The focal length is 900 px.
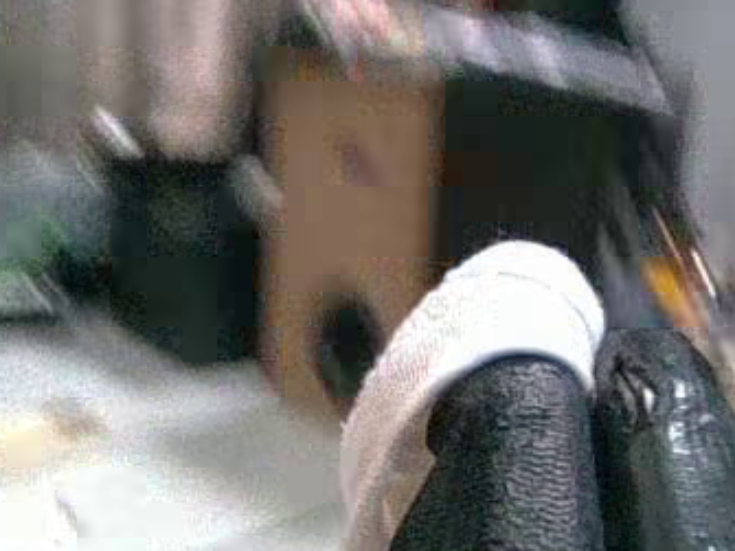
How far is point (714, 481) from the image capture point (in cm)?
6.4

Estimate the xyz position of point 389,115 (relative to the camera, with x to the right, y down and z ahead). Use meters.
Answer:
(0.019, -0.131, 0.741)

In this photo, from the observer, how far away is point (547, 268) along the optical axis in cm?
9.9

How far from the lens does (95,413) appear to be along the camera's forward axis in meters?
0.81

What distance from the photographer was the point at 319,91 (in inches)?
31.32

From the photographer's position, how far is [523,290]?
93 mm

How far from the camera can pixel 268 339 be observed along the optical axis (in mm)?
858

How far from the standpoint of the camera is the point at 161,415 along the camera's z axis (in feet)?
2.67

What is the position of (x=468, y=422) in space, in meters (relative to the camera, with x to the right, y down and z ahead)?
(0.008, 0.012, 0.073)

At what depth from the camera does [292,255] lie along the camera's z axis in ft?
2.73

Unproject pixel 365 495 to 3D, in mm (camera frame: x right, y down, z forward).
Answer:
(0, 23, 94)

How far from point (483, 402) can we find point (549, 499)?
13 mm

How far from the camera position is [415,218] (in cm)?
72.7
